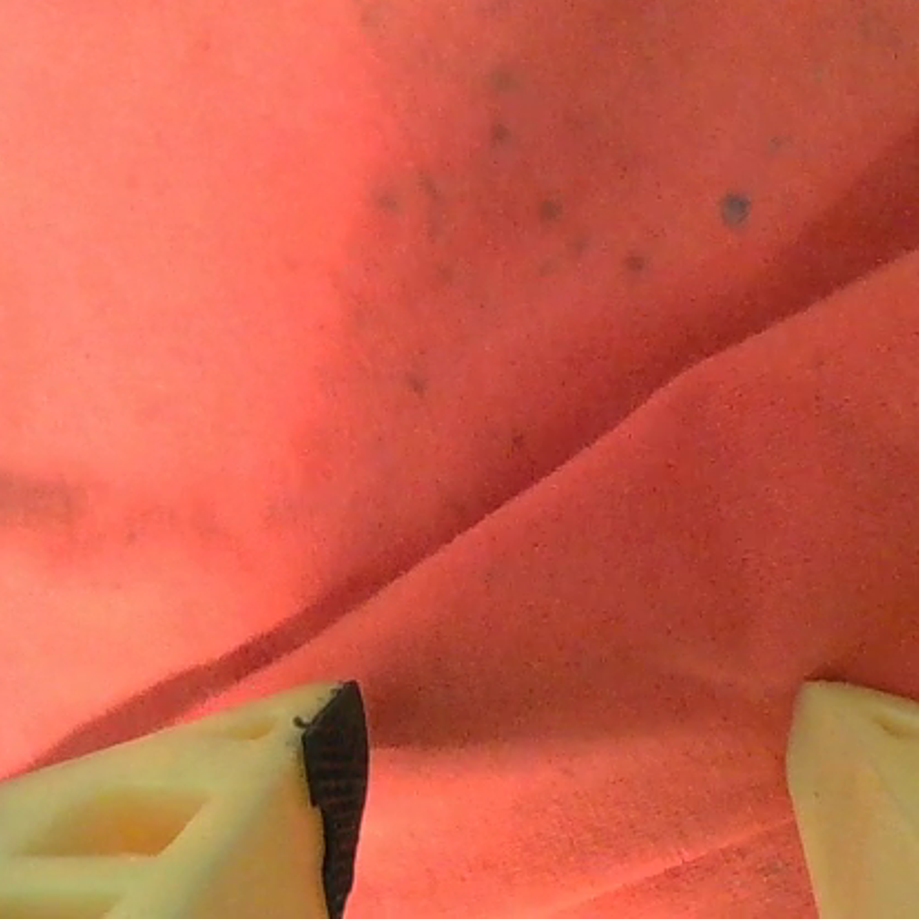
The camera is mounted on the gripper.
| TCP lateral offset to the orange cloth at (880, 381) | Right 1.2 in. |
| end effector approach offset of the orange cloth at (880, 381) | 0.3 in. |
